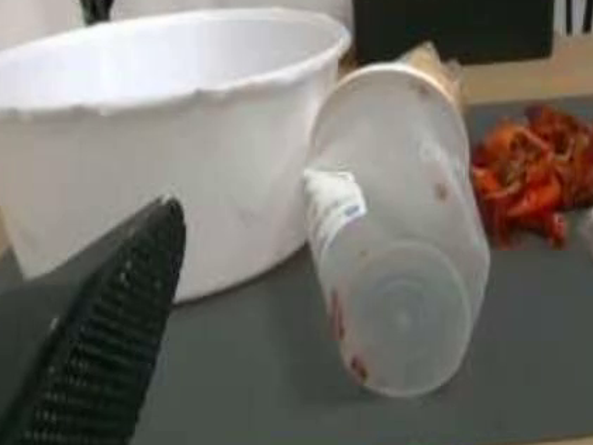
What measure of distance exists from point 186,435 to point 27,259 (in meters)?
0.15

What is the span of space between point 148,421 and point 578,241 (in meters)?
0.24

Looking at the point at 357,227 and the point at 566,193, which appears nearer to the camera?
the point at 357,227

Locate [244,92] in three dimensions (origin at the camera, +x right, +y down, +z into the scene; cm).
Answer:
(-2.6, -4.9, 34.8)

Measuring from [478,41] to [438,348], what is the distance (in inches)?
20.66

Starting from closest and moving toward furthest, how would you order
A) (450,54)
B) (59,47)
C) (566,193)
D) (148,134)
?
(148,134) → (566,193) → (59,47) → (450,54)

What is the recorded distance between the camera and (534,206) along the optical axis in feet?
1.35

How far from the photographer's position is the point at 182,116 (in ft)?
1.12

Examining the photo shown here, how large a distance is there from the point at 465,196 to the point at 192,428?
0.15 meters

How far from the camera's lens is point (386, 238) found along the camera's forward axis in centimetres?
28.1

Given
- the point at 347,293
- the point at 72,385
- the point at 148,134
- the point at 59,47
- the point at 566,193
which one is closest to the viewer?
the point at 72,385

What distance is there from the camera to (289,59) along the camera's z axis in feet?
1.65

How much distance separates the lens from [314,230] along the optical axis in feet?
1.05

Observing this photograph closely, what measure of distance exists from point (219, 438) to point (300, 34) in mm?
262

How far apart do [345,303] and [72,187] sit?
15.5 cm

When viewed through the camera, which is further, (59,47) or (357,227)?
(59,47)

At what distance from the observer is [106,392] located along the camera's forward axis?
99 millimetres

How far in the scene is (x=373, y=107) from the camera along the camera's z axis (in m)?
0.37

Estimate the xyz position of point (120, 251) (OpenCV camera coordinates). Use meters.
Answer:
(-0.025, 0.003, 0.104)

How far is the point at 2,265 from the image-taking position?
468mm

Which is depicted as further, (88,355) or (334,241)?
(334,241)

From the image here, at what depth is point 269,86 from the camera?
13.96 inches

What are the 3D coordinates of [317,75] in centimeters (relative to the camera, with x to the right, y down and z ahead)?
(1.2, -6.1, 37.7)
